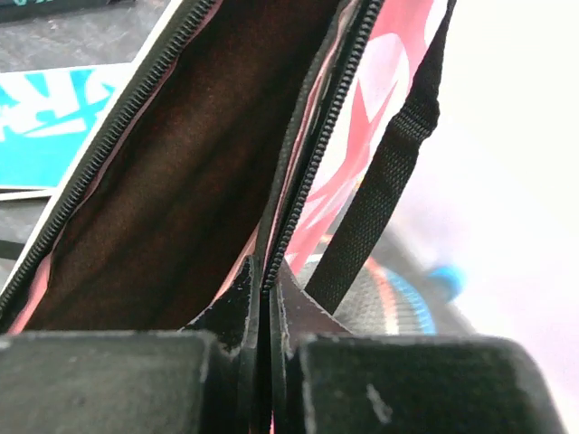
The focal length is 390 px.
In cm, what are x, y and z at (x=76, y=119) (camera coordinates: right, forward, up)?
(-26.8, 47.6, 12.2)

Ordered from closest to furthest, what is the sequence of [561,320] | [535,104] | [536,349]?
[535,104]
[561,320]
[536,349]

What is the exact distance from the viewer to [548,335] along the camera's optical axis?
20.34 inches

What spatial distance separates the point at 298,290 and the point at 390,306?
1.439ft

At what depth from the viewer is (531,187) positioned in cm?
45.1

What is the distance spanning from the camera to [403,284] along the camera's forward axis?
537 mm

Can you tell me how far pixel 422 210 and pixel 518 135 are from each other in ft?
0.55

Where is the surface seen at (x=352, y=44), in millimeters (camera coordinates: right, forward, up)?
(16, 98, 43)

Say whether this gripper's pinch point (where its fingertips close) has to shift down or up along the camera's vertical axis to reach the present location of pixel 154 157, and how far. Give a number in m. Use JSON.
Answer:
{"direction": "up", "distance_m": 0.040}

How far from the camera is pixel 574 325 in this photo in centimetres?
48.6

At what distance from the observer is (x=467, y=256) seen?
0.55 m

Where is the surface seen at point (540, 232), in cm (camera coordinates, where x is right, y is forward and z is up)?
(29.2, 46.7, -1.8)

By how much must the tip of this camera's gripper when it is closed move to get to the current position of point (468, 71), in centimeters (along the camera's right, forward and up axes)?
(20.8, 29.6, 18.0)

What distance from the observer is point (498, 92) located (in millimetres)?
432

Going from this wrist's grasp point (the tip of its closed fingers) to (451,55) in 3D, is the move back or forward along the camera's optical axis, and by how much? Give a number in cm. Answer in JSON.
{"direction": "forward", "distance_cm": 30.0}

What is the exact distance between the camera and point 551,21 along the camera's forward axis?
1.229 ft

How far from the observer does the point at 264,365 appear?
0.272 feet

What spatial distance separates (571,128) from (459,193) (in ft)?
0.47

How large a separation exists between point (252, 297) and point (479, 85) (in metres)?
0.44

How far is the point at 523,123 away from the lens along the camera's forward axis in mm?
428

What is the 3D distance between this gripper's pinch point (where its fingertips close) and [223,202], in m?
0.04

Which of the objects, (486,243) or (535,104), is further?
(486,243)

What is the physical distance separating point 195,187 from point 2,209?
0.37m

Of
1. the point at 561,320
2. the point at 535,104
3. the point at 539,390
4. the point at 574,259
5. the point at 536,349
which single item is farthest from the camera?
the point at 536,349

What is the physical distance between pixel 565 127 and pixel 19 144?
1.937 ft

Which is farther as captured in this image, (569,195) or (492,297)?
(492,297)
